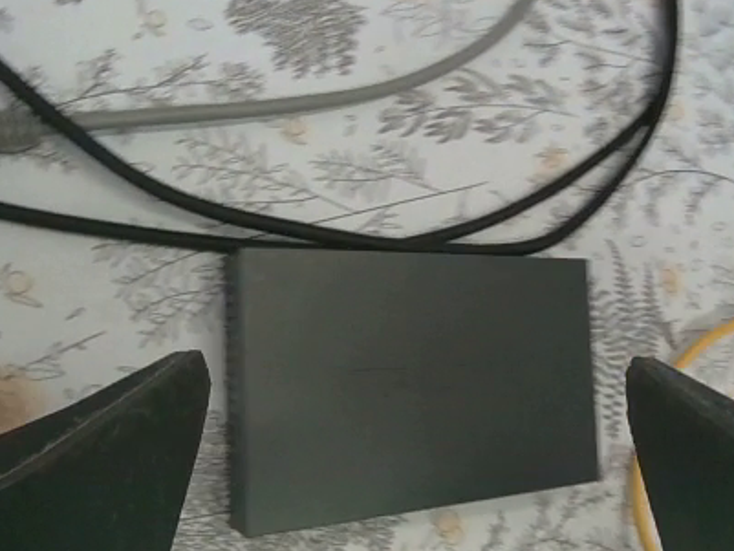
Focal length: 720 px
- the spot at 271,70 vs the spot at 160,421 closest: the spot at 160,421
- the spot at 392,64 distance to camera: 32 centimetres
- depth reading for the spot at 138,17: 27 centimetres
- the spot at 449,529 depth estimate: 30 centimetres
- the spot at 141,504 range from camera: 12 centimetres
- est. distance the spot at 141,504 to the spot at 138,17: 21 centimetres
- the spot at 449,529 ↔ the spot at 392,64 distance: 20 centimetres
